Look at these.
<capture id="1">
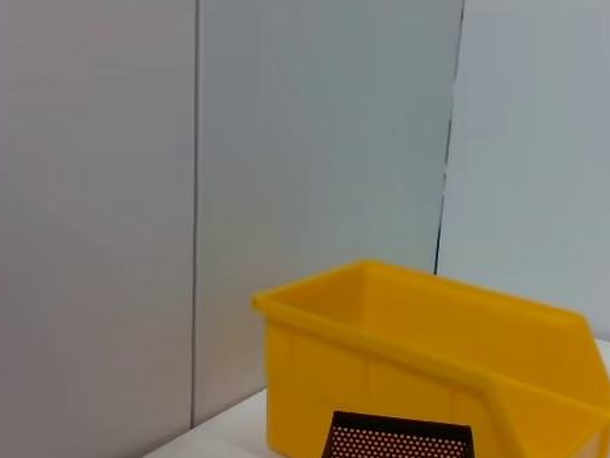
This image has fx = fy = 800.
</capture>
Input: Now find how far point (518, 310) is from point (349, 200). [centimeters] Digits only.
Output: 22.4
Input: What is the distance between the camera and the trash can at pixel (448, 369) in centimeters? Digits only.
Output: 45.7
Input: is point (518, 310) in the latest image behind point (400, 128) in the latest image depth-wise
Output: no
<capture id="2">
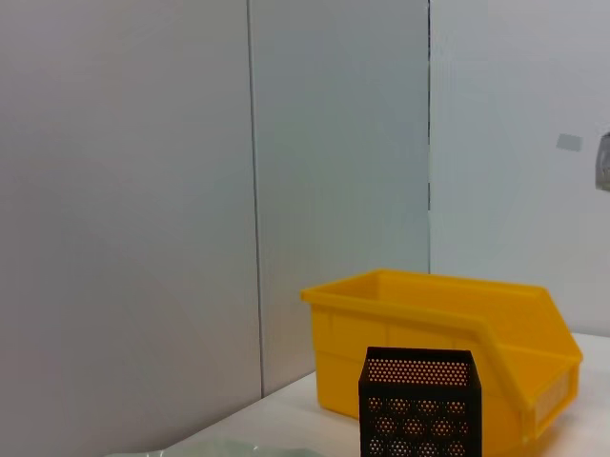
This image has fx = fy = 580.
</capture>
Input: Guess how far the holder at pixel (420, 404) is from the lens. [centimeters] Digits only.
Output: 34.6
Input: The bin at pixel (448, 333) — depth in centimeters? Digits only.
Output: 46.6
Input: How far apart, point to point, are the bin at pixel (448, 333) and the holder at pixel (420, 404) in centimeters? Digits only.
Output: 13.1
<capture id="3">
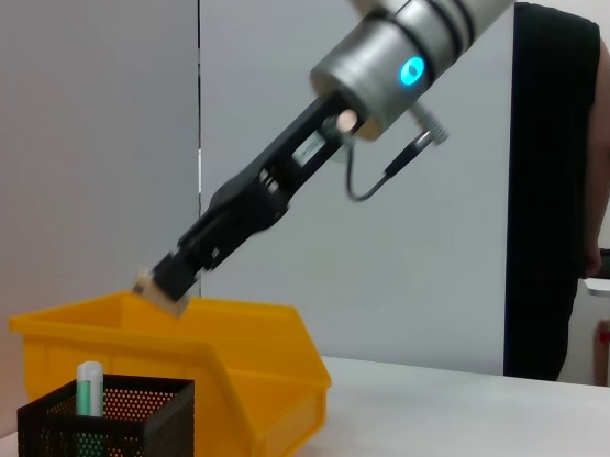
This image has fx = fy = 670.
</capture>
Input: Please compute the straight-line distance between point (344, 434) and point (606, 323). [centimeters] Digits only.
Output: 242.2
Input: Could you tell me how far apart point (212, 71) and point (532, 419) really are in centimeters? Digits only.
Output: 57.7
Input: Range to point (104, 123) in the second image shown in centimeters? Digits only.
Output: 45.2
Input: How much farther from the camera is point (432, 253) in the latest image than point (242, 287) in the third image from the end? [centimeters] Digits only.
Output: 20.8
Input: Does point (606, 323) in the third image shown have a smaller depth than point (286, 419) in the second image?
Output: no
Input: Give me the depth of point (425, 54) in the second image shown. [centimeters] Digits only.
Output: 87.5
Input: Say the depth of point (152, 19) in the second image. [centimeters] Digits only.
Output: 48.2
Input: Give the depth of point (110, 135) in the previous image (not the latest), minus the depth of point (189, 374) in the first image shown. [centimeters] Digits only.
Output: -14.3
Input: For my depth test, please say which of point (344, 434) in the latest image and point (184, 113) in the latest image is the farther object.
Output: point (184, 113) in the latest image
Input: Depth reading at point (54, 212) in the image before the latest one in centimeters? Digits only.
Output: 42.6
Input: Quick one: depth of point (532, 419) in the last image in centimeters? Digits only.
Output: 66.4
